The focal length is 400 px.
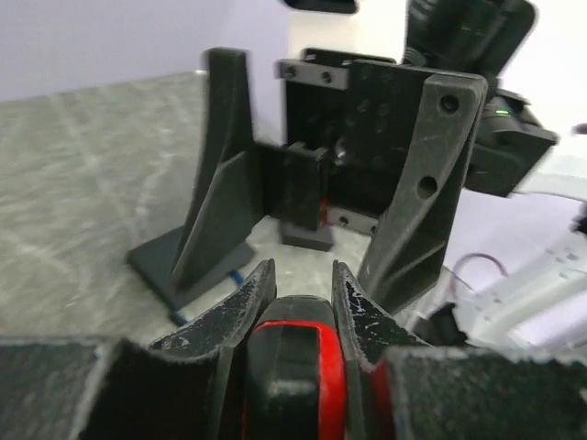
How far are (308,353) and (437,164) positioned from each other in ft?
0.35

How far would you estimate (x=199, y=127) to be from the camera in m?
0.80

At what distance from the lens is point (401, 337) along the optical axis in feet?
0.26

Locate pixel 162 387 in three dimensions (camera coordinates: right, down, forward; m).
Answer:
(-0.015, 0.020, 0.047)

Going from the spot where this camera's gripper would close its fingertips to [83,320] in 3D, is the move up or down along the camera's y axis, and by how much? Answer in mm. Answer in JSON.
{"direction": "down", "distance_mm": 99}

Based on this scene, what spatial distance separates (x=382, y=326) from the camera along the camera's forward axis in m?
0.08

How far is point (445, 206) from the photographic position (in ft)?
0.55

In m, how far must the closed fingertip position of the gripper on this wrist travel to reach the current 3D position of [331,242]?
0.57

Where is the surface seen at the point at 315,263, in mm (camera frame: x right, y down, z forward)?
(41, 77, 699)

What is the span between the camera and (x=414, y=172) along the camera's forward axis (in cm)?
15.7

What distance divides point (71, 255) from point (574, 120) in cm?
77.4

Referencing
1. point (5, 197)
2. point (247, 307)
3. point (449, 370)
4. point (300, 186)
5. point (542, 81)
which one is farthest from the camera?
point (542, 81)

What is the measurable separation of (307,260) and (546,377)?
667 mm

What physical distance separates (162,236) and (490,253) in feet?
2.06

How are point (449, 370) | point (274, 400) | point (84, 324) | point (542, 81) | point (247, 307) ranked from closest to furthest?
point (449, 370)
point (274, 400)
point (247, 307)
point (84, 324)
point (542, 81)

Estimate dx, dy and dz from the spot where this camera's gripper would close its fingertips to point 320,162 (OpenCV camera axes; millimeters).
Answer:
(9, -48, 58)

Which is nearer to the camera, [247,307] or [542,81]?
[247,307]

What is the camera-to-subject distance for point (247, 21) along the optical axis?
0.87 m

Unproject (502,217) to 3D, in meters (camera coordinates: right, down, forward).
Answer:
(0.406, -0.004, 0.739)

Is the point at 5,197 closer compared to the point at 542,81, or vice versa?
the point at 5,197

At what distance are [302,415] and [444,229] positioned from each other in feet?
0.42

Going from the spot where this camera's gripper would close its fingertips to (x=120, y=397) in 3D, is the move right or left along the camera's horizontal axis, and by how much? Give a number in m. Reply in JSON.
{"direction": "left", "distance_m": 0.023}

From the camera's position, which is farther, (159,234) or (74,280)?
(159,234)

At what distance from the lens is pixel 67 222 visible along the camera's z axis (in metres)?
0.55

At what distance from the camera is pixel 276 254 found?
678 millimetres

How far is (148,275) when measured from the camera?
0.52 metres

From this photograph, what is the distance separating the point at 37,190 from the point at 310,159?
0.50 metres
